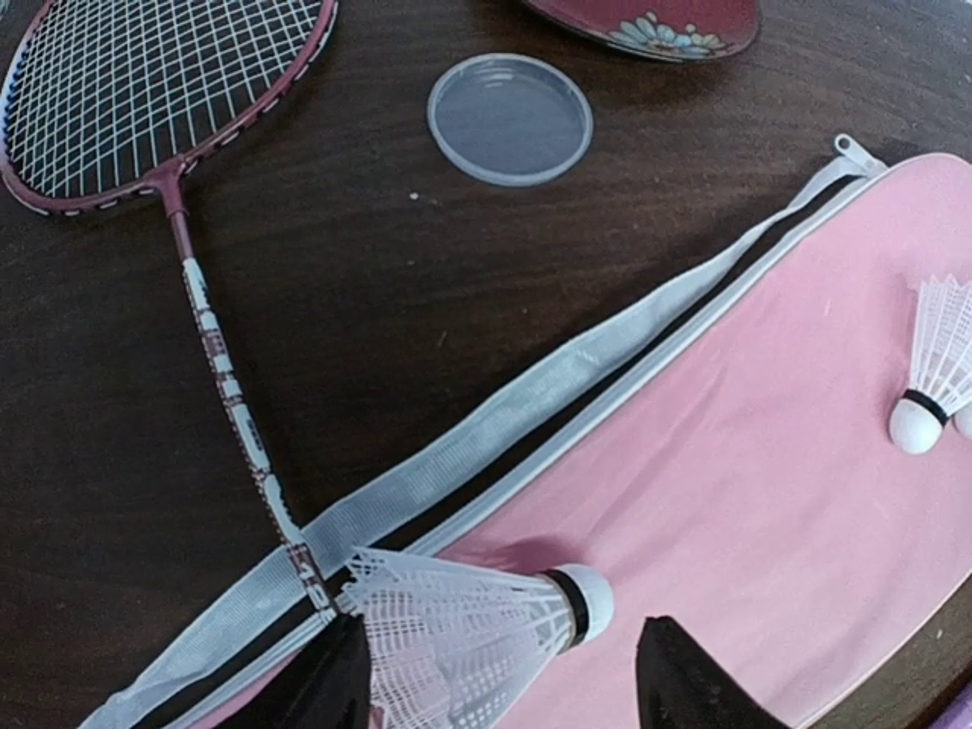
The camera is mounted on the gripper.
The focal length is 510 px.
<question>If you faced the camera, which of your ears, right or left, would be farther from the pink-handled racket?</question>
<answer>Left</answer>
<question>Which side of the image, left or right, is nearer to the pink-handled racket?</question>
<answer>Left</answer>
